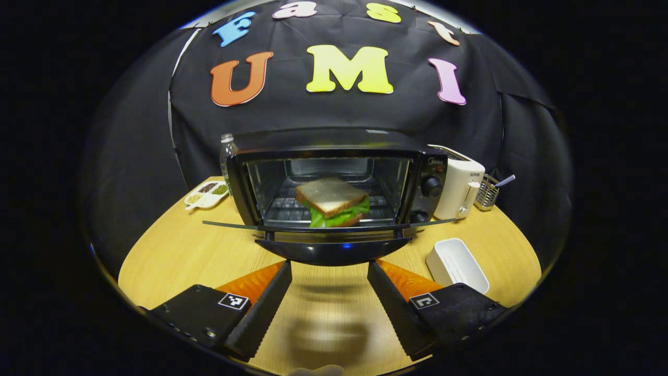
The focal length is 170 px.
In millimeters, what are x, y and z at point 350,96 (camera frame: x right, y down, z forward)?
(68, -382, 493)

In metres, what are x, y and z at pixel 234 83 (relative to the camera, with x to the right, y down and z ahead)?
(-0.374, -0.477, 0.424)

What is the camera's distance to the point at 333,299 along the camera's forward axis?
7.02 inches

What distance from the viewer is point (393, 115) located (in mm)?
517

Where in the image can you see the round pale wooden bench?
(171, 255)

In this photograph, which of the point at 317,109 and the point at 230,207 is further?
the point at 317,109

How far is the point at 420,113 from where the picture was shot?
1.655ft

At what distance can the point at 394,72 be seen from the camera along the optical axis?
0.44m

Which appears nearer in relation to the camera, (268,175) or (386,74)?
(268,175)

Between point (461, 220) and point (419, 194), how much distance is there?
207 mm

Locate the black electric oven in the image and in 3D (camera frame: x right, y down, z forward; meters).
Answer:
(334,184), at (0.006, -0.017, 0.300)

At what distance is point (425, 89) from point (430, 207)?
572mm

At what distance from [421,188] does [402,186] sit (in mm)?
29

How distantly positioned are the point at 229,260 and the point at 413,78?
2.732ft

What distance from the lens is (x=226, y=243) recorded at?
0.26m

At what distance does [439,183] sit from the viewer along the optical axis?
20.3 cm

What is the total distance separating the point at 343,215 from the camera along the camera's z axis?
0.25 m

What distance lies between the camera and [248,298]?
0.07 metres

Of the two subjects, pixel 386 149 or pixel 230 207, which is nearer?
pixel 386 149
